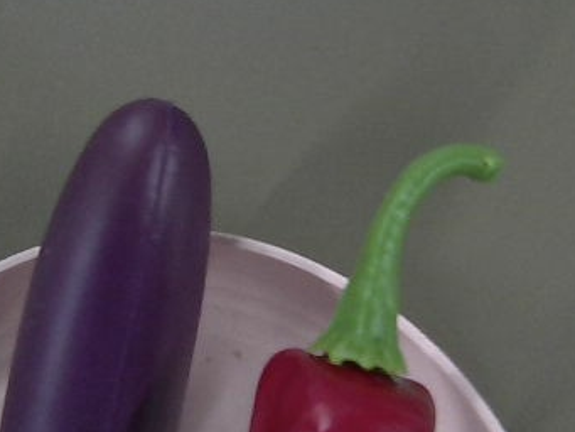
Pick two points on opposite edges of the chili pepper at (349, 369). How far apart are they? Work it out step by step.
True span ≈ 2.5 cm
Opposite edges: (277, 353), (423, 387)
Apparent span = √((423 − 277)² + (387 − 353)²) = 150 px
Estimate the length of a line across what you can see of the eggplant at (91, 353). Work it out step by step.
True span ≈ 3.9 cm
Opposite edges: (18, 338), (188, 373)
Apparent span = √((188 − 18)² + (373 − 338)²) = 174 px
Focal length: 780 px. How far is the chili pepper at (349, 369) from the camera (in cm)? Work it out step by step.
Depth = focal length × true span ÷ apparent span = 780 × 2.5 ÷ 150 = 13.0 cm
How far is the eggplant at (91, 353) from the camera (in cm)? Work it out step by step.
Depth = focal length × true span ÷ apparent span = 780 × 3.9 ÷ 174 = 17.5 cm
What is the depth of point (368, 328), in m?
0.134
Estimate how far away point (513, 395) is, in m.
0.217
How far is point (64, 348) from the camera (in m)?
0.167
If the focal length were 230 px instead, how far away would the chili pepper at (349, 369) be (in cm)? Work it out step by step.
Depth = focal length × true span ÷ apparent span = 230 × 2.5 ÷ 150 = 3.8 cm
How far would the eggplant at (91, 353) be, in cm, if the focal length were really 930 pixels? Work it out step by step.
Depth = focal length × true span ÷ apparent span = 930 × 3.9 ÷ 174 = 20.8 cm
